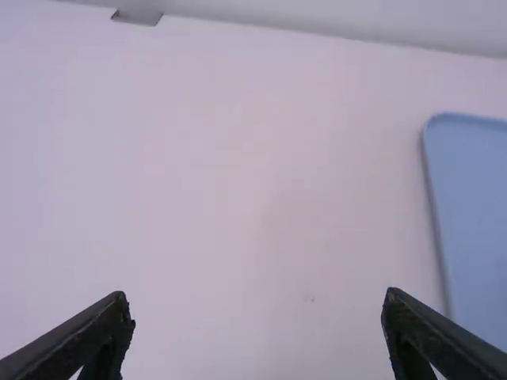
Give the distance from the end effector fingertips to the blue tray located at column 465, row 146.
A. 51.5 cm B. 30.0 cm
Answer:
B
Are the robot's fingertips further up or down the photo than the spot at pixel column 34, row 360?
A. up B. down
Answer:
A
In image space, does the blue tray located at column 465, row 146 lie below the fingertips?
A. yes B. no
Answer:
B
